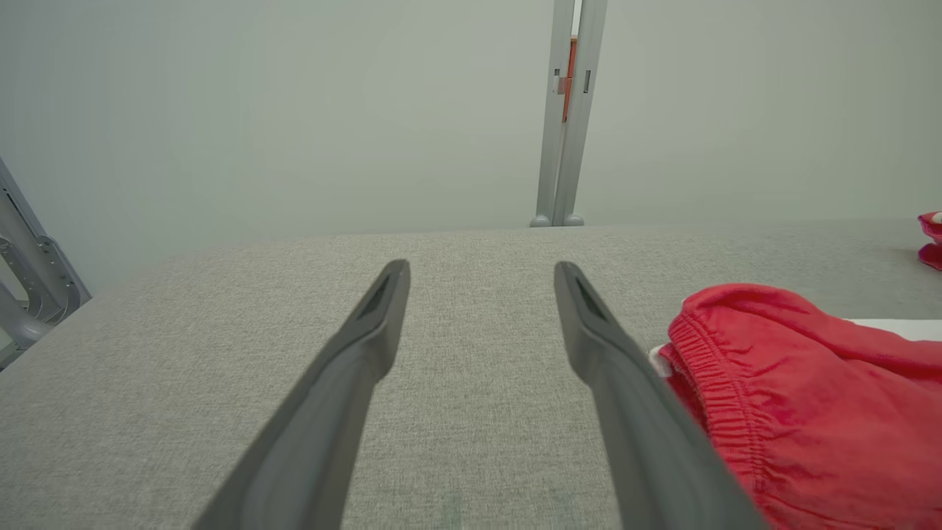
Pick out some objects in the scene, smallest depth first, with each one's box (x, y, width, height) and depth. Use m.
- metal frame: [551, 0, 57, 226]; 0.540 m
- metal frame: [530, 0, 47, 227]; 0.578 m

